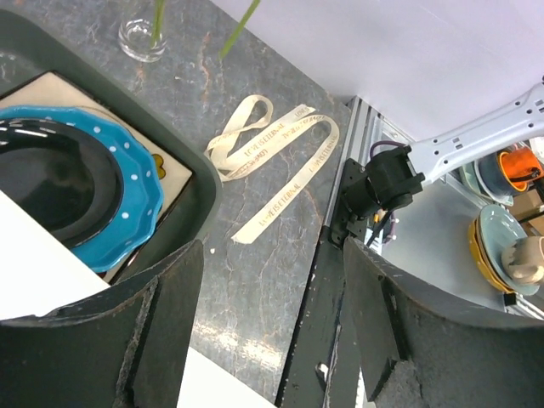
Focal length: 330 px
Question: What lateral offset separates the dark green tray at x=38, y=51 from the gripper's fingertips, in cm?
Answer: Left: 28.4 centimetres

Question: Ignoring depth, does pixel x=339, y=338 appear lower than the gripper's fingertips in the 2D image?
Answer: Yes

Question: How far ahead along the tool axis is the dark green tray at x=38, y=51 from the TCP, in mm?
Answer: 314 millimetres

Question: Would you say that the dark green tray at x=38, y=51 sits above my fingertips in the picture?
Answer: Yes

